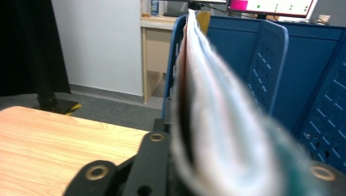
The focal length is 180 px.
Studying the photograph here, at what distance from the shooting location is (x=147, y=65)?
1.475 m

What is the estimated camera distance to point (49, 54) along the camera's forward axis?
1301mm

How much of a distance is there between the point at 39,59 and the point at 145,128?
3.028 feet

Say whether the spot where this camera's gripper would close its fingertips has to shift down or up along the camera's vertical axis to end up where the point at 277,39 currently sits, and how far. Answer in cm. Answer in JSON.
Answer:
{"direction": "up", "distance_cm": 5.3}

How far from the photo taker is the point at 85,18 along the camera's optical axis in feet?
4.474

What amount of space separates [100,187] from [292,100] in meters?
0.248

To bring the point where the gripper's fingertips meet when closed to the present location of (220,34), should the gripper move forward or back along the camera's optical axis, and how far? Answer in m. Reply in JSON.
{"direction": "forward", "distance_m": 0.094}

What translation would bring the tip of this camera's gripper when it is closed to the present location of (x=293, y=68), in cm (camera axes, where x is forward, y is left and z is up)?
(9.5, -13.4, 4.2)

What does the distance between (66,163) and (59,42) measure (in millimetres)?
1248

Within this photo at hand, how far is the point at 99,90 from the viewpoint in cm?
167.2

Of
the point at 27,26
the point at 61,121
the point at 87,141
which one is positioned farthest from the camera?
the point at 27,26

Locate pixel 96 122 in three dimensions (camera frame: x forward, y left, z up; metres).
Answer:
(0.447, 0.191, -0.063)

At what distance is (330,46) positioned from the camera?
190 mm

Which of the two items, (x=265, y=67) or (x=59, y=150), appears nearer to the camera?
(x=265, y=67)

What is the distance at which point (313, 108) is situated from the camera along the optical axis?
21.3 centimetres

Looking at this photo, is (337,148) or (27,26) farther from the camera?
(27,26)

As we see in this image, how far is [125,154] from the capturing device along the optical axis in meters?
0.365

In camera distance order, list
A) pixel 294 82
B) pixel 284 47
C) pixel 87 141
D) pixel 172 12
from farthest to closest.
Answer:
1. pixel 172 12
2. pixel 87 141
3. pixel 294 82
4. pixel 284 47

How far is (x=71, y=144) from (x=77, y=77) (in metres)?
1.474

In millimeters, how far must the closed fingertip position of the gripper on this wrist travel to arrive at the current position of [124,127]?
355

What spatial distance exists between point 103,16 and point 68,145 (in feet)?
4.036

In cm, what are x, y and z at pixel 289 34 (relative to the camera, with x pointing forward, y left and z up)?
(19.2, -12.8, 7.0)

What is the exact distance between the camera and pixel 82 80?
5.464 ft

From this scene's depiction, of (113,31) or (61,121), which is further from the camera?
(113,31)

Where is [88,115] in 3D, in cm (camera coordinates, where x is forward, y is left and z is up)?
(145.5, 69.0, -14.5)

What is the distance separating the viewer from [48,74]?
53.89 inches

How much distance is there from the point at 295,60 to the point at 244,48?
60mm
